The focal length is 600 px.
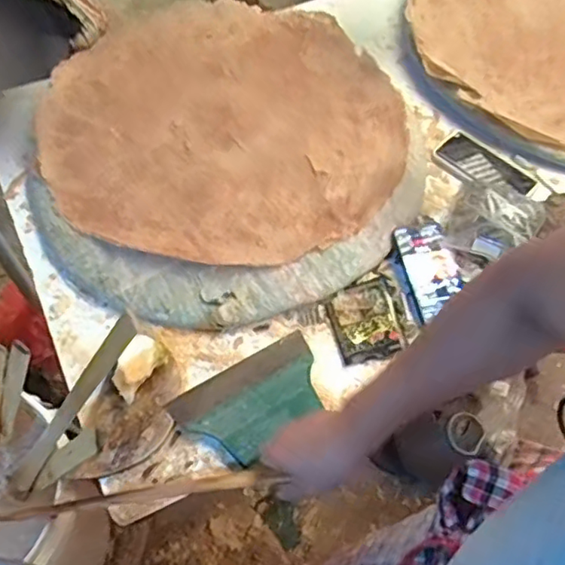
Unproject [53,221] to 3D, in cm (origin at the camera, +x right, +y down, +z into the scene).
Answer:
(-34.2, -9.1, 90.0)

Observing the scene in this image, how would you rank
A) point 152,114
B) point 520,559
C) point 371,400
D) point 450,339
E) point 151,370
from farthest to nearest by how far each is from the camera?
point 152,114
point 151,370
point 371,400
point 450,339
point 520,559

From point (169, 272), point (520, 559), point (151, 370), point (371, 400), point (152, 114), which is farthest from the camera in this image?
point (152, 114)

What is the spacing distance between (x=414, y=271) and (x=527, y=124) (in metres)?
0.341

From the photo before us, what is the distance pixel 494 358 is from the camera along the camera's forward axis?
0.451 m

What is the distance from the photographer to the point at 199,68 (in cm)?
107.2

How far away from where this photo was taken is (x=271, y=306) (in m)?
0.823

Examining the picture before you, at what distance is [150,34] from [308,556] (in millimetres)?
1118

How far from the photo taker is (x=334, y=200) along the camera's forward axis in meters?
0.914

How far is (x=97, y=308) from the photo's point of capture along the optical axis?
0.835m

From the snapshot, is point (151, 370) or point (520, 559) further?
point (151, 370)

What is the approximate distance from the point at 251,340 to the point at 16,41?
1.529m

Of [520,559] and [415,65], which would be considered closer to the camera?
[520,559]

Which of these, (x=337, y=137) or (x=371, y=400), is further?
(x=337, y=137)

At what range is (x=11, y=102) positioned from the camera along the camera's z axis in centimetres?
98.0

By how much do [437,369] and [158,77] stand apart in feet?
2.655

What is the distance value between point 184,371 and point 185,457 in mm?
113

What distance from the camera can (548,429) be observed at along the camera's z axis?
4.779 ft

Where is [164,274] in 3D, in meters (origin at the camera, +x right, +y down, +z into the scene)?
(-0.165, -0.011, 0.840)

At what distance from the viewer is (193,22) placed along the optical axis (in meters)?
1.148

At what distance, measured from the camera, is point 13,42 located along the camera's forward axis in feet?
6.042

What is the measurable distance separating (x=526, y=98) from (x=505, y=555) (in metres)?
0.911

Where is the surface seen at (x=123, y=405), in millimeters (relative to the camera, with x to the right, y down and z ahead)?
(-198, 153, 749)
